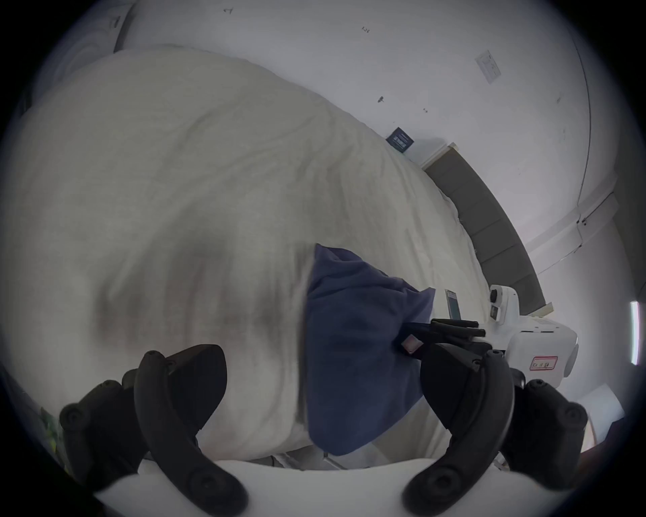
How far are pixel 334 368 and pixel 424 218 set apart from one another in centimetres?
55.8

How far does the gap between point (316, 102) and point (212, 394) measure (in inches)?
32.48

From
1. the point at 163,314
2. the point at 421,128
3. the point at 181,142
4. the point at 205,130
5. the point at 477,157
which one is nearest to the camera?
the point at 163,314

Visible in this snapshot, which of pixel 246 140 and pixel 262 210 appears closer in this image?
pixel 262 210

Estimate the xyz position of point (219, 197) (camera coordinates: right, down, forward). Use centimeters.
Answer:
(-10.8, -6.5, 17.5)

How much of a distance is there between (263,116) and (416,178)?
0.73 m

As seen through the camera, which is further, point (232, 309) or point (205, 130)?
point (205, 130)

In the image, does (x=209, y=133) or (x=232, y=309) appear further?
(x=209, y=133)

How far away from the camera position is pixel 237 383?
4.63 inches

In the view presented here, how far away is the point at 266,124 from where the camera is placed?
28.5 cm

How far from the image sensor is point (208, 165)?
0.18m

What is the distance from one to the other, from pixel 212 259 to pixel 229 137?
0.19 metres

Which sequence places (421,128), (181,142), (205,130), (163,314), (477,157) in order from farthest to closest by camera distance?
(477,157)
(421,128)
(205,130)
(181,142)
(163,314)

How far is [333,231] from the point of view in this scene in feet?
0.84

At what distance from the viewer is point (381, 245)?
0.32 m

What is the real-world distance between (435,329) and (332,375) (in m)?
0.12

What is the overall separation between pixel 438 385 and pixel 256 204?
22.0 cm

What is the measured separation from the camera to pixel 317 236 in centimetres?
23.4

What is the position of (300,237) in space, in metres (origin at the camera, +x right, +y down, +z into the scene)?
(-0.026, -0.025, 0.218)

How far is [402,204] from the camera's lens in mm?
480

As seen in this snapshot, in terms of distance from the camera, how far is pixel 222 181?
0.18 metres

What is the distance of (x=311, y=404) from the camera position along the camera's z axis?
139 mm

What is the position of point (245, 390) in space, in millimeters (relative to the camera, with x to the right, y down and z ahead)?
(-60, 102, 118)
